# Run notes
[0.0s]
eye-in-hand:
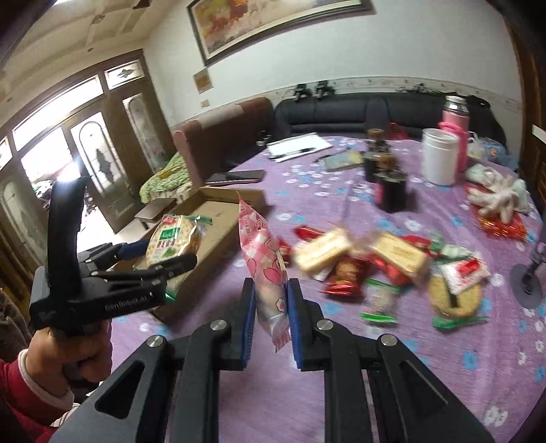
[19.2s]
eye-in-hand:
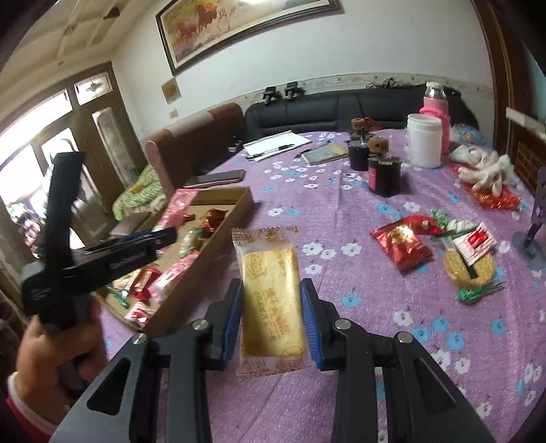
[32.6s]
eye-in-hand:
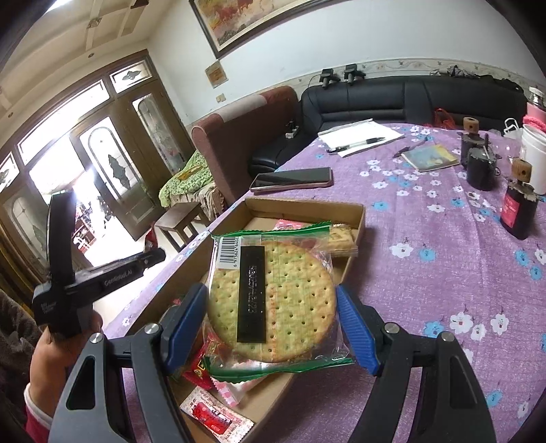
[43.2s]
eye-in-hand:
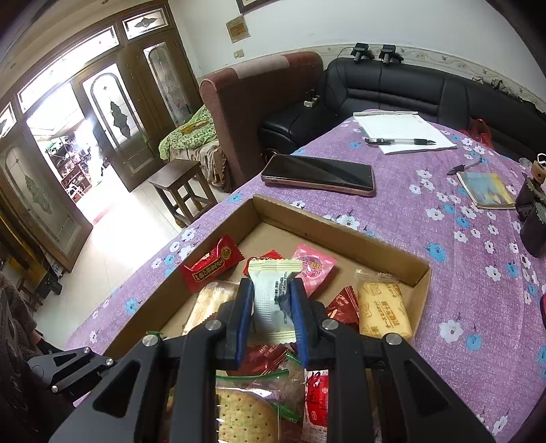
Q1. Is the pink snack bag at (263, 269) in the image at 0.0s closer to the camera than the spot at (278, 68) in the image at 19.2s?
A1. Yes.

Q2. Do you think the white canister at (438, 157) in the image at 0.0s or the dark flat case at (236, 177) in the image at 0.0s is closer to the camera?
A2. The white canister.

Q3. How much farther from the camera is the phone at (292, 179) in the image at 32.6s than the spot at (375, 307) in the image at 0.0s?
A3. 20.2 cm.

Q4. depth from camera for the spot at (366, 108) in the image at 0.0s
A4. Approx. 116.5 cm.

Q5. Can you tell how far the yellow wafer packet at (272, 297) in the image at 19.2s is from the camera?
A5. Approx. 11.1 cm.

